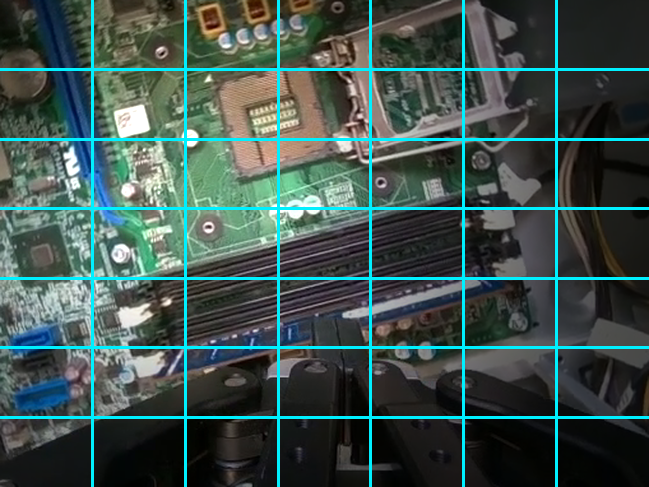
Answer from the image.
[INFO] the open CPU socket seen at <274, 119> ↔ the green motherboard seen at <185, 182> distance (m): 0.046
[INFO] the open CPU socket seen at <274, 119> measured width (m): 0.040
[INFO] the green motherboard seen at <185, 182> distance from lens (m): 0.211
